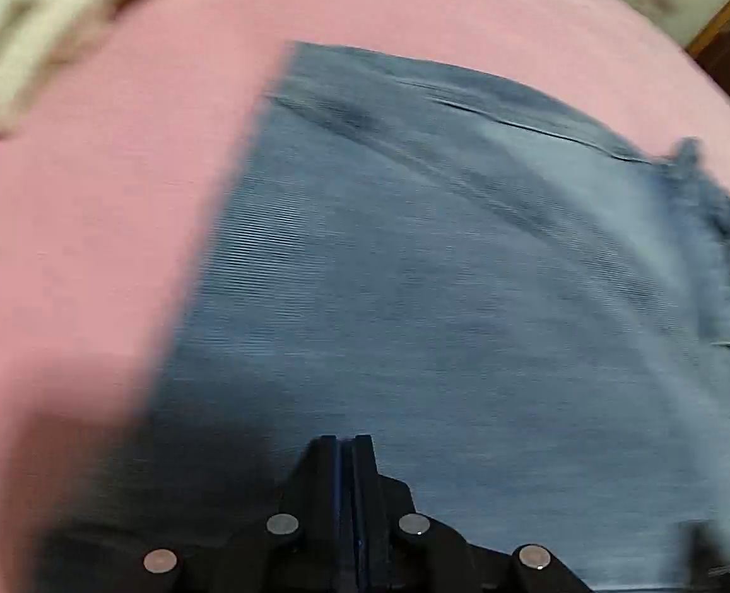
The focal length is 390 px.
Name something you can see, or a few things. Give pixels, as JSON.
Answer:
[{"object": "pink bed", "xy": [19, 251]}, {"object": "jeans", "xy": [493, 315]}]

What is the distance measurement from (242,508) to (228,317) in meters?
0.064

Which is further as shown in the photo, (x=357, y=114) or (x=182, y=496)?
(x=357, y=114)

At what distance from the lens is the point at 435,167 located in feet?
0.519

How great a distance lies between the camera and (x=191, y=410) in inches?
4.55

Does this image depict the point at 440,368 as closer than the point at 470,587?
No

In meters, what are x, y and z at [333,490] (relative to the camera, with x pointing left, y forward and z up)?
(0.007, 0.089, -0.048)

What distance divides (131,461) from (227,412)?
0.038 metres

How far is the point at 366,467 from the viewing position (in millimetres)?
97

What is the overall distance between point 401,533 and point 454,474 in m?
0.057

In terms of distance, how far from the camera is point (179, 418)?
11.4cm

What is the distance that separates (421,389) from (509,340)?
0.129 feet

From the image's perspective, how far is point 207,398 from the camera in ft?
0.386

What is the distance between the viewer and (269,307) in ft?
0.415

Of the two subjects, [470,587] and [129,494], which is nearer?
[470,587]

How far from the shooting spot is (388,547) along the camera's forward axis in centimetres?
6.9

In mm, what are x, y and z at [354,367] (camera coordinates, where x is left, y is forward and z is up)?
(3, 127, -23)

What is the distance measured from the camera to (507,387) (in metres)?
0.133
